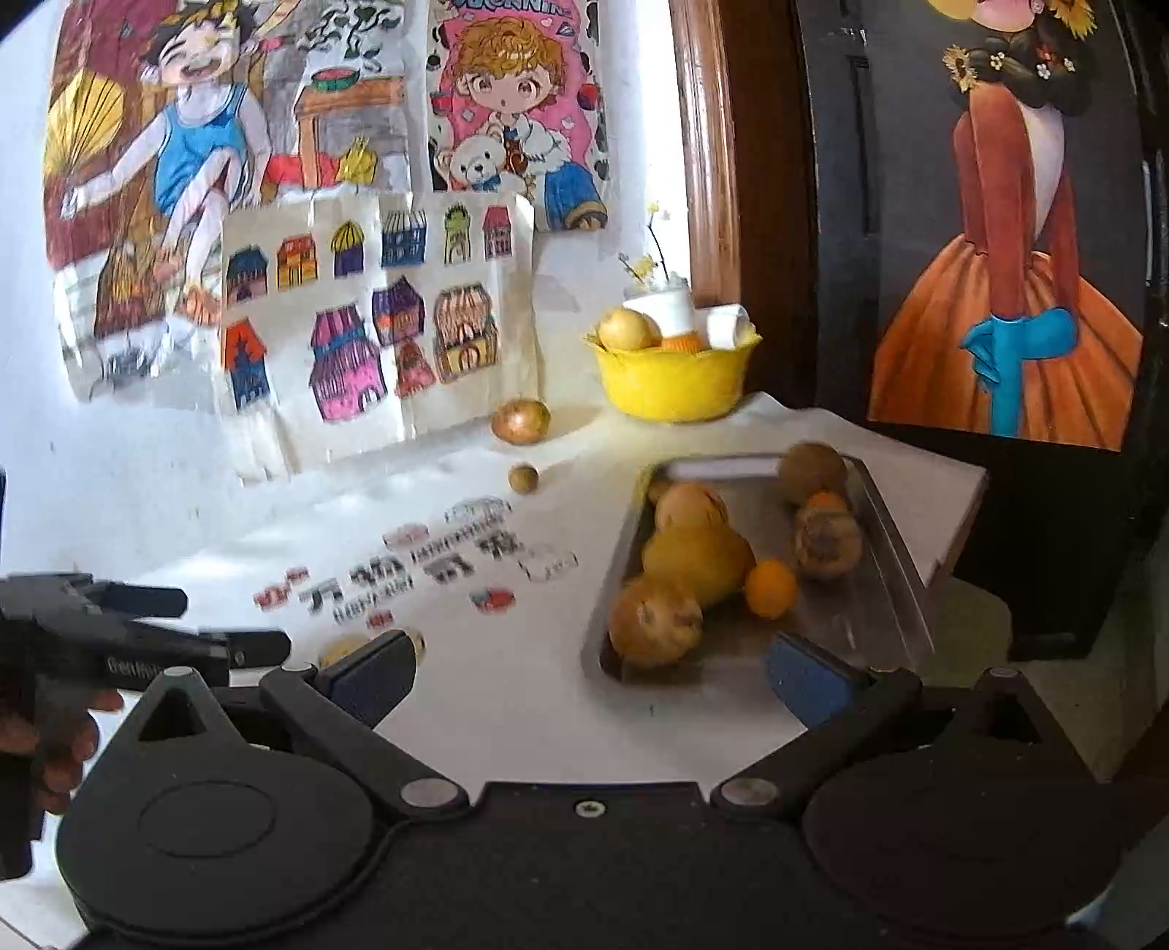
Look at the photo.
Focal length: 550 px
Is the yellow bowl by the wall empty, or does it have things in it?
It has things in it.
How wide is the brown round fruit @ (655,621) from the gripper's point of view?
5.0 cm
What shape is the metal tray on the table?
The metal tray is rectangular with raised edges.
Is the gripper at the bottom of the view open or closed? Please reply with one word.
Open
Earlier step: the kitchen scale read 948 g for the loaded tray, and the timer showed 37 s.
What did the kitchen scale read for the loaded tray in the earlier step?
The kitchen scale read 948 g for the loaded tray.
